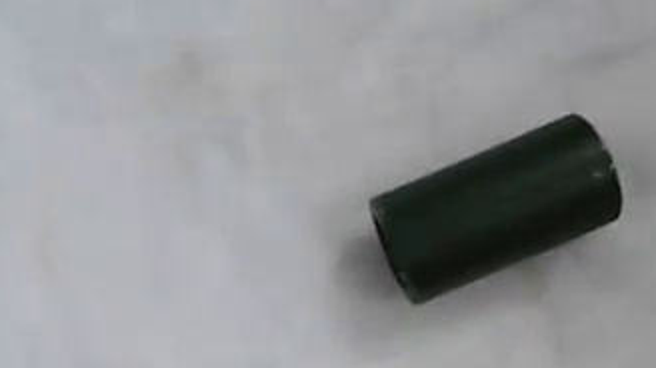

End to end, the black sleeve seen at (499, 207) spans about 3.6 cm.
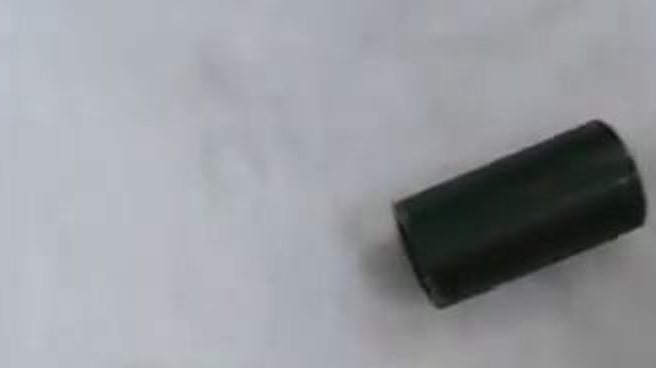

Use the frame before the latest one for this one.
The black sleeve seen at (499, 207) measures 1.7 cm across.
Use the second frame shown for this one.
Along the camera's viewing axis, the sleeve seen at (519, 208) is 13.3 cm out.
